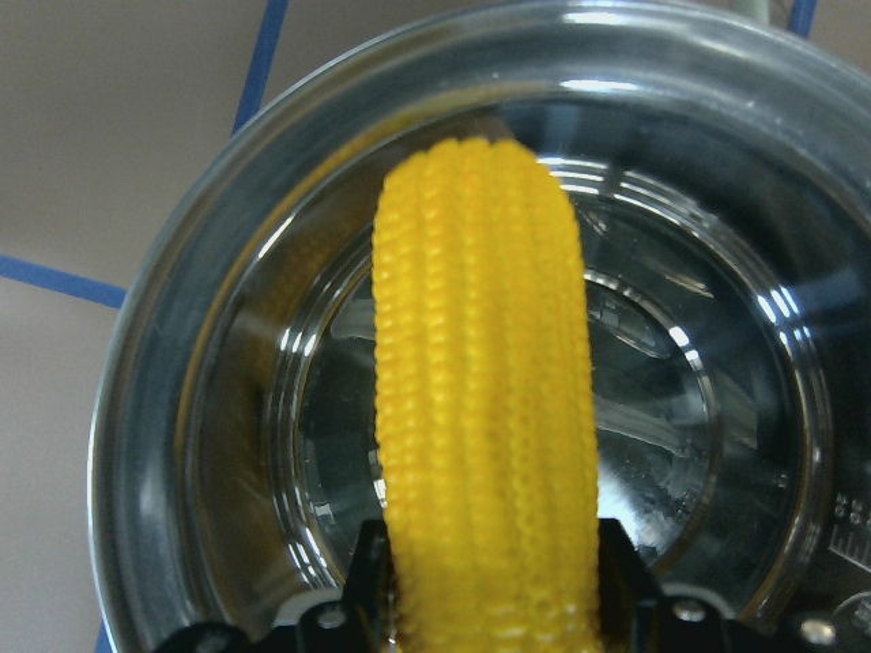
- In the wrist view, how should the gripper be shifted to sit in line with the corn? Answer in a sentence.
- To center the corn on the tool axis, the gripper moves 0.2 cm to the left and 3.8 cm up.
